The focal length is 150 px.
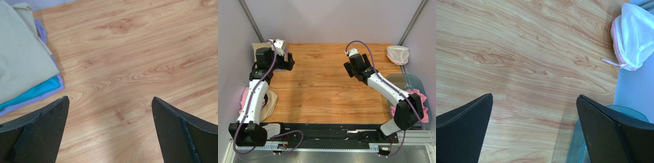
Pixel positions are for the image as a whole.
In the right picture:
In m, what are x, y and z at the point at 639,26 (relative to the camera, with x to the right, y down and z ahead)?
(0.248, -0.145, 0.401)

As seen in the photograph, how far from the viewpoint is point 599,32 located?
442 mm

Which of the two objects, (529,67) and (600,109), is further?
(529,67)

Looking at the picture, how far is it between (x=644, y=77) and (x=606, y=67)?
0.139m

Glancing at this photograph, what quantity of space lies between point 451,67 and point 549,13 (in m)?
0.250

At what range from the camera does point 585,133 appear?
5.04 inches

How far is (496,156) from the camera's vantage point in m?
0.295

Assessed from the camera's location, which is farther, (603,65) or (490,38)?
(603,65)

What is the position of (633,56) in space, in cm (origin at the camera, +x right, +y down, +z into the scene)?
(24.8, -7.1, 42.7)

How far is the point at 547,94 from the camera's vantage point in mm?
355

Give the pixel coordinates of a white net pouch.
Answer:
(638, 35)

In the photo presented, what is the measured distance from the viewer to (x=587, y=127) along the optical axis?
0.122 m

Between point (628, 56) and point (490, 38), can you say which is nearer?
point (490, 38)

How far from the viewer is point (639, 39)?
0.418 metres

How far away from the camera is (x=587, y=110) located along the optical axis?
122mm

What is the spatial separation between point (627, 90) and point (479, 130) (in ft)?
1.716

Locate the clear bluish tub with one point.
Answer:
[582,142]

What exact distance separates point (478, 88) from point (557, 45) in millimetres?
213

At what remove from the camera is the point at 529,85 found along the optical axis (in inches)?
13.02
